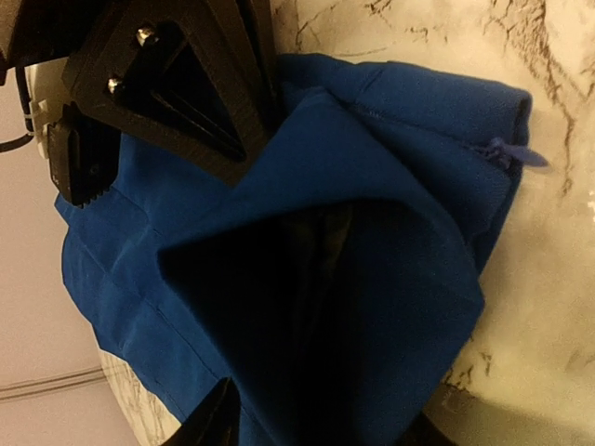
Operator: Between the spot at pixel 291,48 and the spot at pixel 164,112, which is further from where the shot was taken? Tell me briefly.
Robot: The spot at pixel 291,48, by depth.
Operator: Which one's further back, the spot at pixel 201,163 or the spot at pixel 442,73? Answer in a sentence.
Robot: The farther one is the spot at pixel 201,163.
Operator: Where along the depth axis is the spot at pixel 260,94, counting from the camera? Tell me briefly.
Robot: About 8.2 cm from the camera.
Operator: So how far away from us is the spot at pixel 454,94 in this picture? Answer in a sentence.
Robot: It's about 6.8 cm away.
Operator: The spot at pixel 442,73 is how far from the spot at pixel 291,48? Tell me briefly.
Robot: Looks like 6.5 cm.
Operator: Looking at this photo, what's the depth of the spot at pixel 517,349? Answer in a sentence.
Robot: It's 6.5 cm away.
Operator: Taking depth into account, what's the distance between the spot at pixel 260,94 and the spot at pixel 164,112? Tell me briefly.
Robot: Close to 3.4 cm.
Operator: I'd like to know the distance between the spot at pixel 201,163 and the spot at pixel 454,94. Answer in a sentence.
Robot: I get 7.7 cm.
